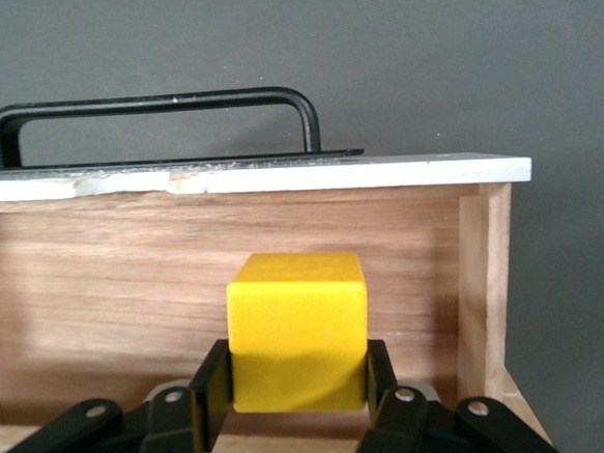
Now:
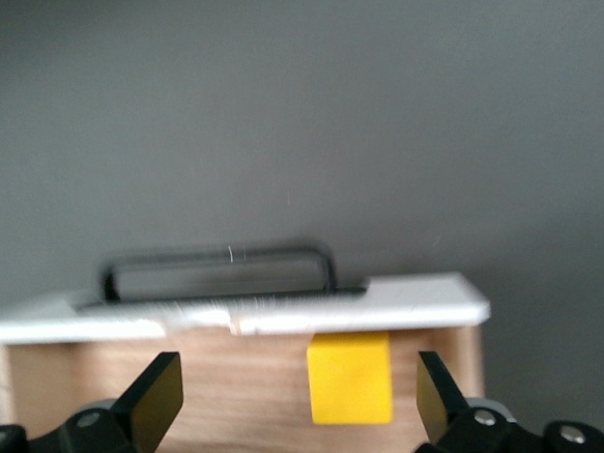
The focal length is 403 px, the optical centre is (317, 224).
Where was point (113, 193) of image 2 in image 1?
[32, 56]
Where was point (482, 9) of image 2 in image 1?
out of view
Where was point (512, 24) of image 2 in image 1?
out of view
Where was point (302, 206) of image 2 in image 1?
[275, 80]
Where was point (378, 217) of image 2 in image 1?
[369, 96]
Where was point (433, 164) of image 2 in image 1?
[440, 30]
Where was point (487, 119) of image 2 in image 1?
out of view
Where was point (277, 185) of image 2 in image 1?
[244, 51]
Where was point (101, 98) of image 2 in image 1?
out of view
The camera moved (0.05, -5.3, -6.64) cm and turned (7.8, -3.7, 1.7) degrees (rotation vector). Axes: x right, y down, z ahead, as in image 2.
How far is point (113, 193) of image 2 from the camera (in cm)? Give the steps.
Same point in image 1: (32, 56)
Lens distortion: small
Corrected for the turn = (32, 56) rotated by (-7.8, 3.7, -1.7) degrees = (77, 130)
Disparity in y = 130 - 193 = -63 px
Pixels from centre = 130 - 224 = -94 px
Depth = (focal length · move down - pixels from centre · move ahead) / disparity = (403 · (-5.3) - (-94) · (-6.64)) / (-63) = (-2135.9 - 624.16) / (-63) = -2760.06 / (-63) = 43.8 cm
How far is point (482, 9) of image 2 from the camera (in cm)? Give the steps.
Same point in image 1: out of view, so can't triangulate
Depth ≈ 36.9 cm
